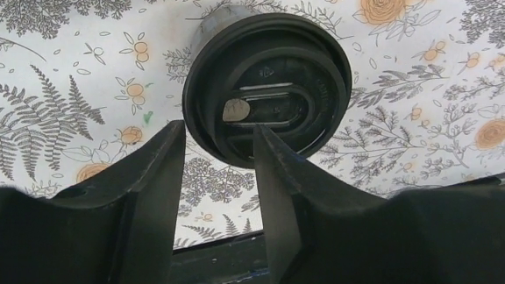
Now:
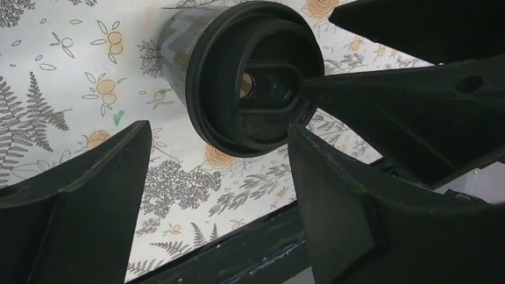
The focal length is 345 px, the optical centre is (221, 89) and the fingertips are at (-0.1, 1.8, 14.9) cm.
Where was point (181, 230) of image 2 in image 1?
[213, 219]
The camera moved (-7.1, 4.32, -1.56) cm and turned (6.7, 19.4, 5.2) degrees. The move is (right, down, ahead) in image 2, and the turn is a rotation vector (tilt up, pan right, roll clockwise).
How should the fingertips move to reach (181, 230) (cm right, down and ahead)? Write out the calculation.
In image 1: (213, 219)
Lens distortion: small
With the camera's turn undone = (213, 219) rotated by (-6.7, -19.4, -5.2) degrees = (102, 284)
Parallax in x = 102 - 181 = -79 px
Pixels from centre = 102 - 221 = -119 px
Depth = (focal length * move right - pixels from centre * move ahead) / parallax = (345 * (-7.1) - (-119) * (-1.56)) / (-79) = (-2449.5 - 185.64) / (-79) = -2635.14 / (-79) = 33.4 cm
Right of the camera: about -3.8 cm
Down from the camera: about 13.8 cm
Offset = (right, down, depth) - fingertips = (-3.8, 13.8, 33.4) - (-0.1, 1.8, 14.9) = (-3.7, 12.0, 18.5) cm
Would the fingertips close on that exact spot? no
